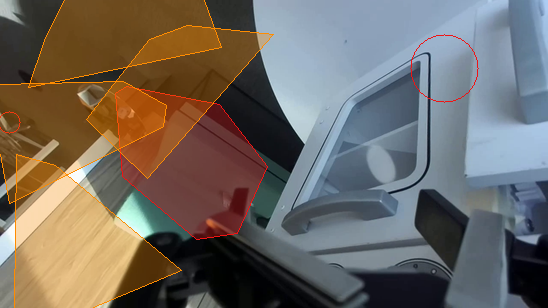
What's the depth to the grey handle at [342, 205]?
It's roughly 250mm from the lens.

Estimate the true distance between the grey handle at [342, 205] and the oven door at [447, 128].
104mm or so.

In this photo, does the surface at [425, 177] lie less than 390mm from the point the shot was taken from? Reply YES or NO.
YES.

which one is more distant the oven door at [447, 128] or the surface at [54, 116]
The more distant is the surface at [54, 116].

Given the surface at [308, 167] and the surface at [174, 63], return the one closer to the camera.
The surface at [308, 167] sits closer.

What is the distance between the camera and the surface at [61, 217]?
The surface at [61, 217] sits about 1822mm away.

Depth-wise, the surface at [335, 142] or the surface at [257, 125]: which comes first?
Should be the surface at [335, 142].

